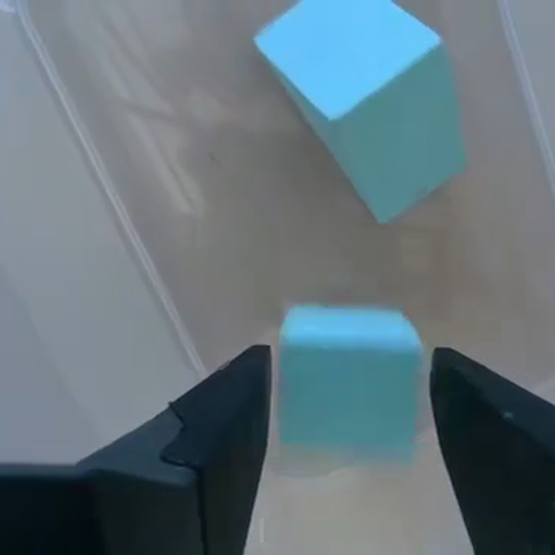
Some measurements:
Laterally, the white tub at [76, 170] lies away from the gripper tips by 8 centimetres to the left.
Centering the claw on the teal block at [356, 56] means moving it 0 centimetres to the right and 7 centimetres up.
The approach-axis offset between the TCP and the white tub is 4 centimetres.
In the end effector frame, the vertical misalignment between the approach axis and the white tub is 4 centimetres up.
